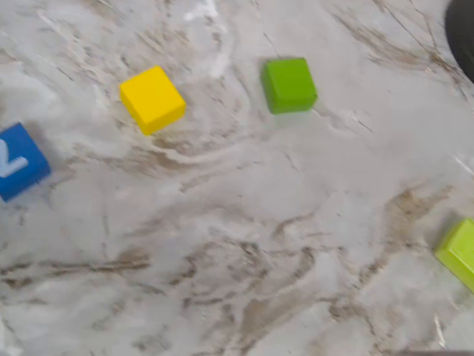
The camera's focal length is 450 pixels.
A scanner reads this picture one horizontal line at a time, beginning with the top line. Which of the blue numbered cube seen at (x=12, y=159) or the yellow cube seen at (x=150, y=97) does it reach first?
The yellow cube.
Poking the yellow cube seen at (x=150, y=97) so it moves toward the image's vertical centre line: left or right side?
Left.
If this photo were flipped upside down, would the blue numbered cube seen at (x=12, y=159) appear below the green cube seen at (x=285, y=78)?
No.
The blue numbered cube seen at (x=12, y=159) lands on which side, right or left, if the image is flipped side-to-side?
Right.
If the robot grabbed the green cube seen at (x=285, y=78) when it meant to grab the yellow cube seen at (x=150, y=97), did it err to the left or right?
Right.
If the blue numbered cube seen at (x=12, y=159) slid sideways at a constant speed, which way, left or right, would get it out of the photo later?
Right.
